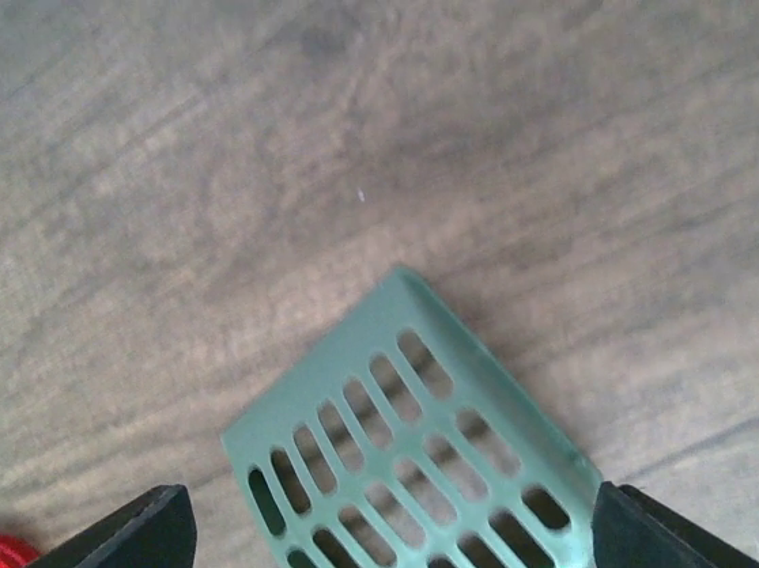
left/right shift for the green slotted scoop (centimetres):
right by 0.8
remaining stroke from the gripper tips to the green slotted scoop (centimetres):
4.7
